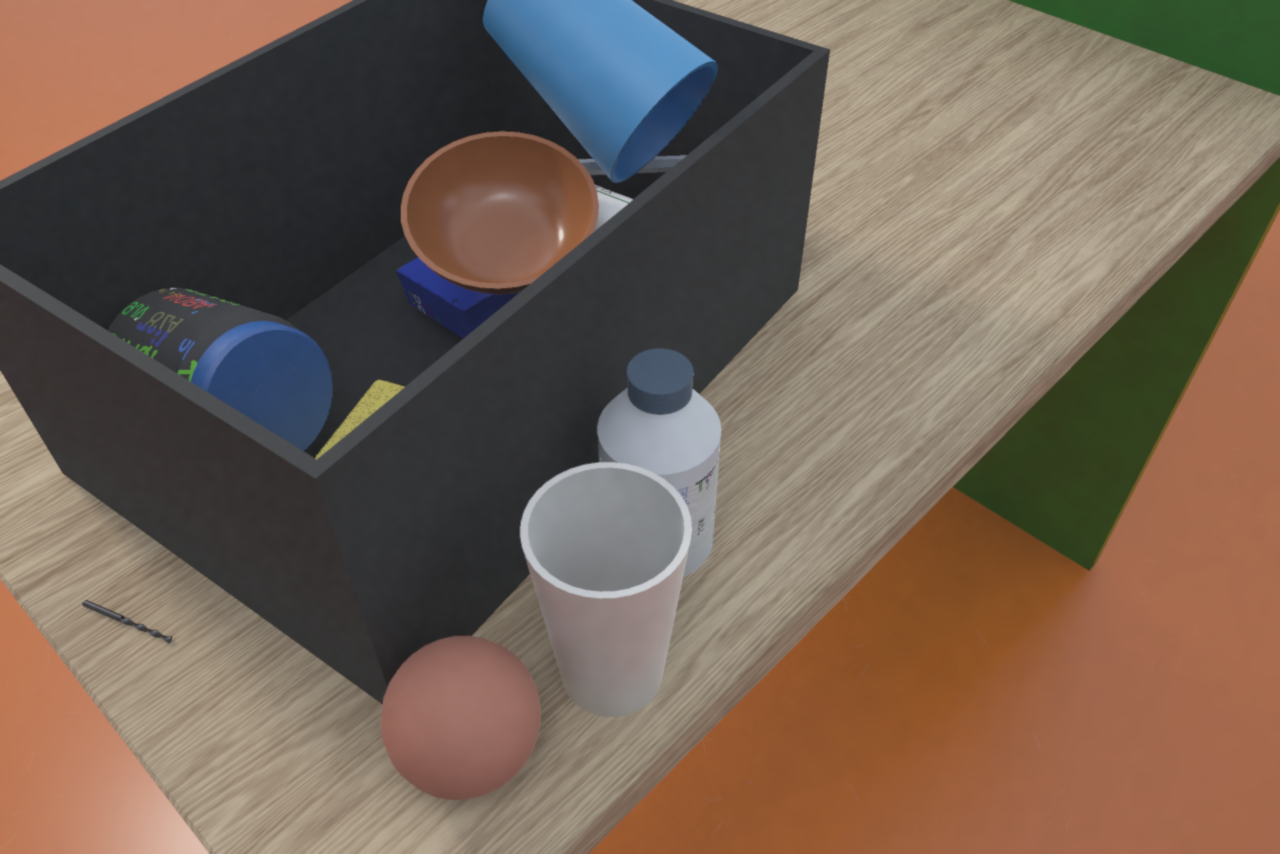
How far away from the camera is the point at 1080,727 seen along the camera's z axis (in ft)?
3.868

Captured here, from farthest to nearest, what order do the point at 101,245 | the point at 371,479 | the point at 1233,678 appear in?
the point at 1233,678 > the point at 101,245 > the point at 371,479

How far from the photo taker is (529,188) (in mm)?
581

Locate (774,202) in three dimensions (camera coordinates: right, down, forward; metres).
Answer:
(0.077, -0.129, 0.614)

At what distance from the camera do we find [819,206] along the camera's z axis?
2.548ft

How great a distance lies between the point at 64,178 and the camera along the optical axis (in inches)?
20.56

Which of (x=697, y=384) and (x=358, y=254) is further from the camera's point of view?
(x=358, y=254)

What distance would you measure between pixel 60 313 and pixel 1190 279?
96.9 cm

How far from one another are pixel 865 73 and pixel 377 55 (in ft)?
1.446

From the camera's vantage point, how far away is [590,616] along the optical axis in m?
0.422

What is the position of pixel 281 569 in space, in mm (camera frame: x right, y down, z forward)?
(-157, 62, 466)

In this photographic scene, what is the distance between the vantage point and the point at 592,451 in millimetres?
554

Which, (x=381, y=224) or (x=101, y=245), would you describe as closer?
(x=101, y=245)

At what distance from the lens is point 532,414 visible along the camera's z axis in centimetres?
48.5

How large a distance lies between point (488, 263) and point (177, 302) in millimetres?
166

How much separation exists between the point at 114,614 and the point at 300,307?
23.8 cm

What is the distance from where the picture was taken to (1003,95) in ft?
2.899

